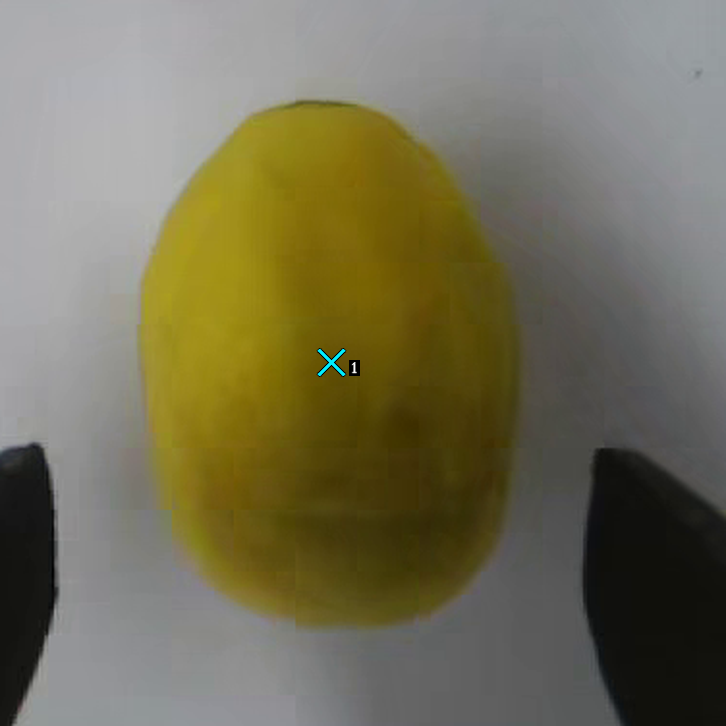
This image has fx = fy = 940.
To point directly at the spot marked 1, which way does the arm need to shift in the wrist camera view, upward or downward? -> up
